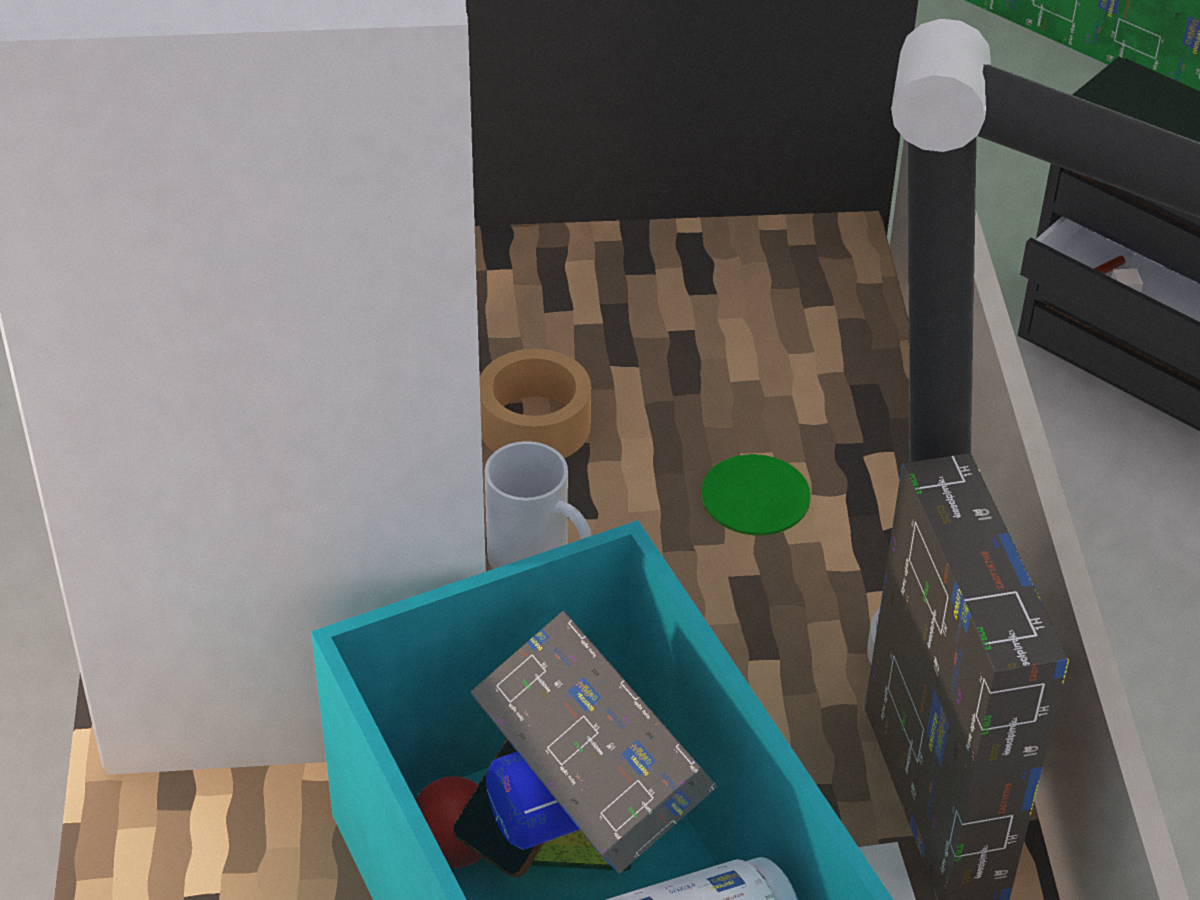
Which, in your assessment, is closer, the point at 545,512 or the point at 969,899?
the point at 969,899

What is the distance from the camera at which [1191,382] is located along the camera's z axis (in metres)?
3.304

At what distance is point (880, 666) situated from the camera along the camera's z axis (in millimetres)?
1776

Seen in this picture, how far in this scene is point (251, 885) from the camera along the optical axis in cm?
171.2

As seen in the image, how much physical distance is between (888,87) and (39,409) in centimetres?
100.8

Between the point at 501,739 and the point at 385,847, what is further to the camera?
the point at 501,739

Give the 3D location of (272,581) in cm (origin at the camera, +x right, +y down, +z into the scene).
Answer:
(-23.9, 9.6, 164.1)

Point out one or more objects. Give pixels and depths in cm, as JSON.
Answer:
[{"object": "box", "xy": [592, 742], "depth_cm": 155.8}, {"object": "mug", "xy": [527, 503], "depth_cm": 186.6}]

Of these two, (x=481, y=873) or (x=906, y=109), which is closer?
(x=906, y=109)

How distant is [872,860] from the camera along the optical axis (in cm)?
172.7

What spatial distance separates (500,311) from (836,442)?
1.181 feet

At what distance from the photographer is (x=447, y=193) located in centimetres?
140.5

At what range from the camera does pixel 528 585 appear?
166.2 centimetres

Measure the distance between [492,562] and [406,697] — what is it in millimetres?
276

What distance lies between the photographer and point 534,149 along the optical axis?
2.217 meters

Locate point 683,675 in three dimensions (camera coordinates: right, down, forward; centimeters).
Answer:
(6.2, 16.7, 166.4)

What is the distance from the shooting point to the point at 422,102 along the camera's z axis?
135.5cm

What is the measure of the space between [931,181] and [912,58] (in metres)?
0.088
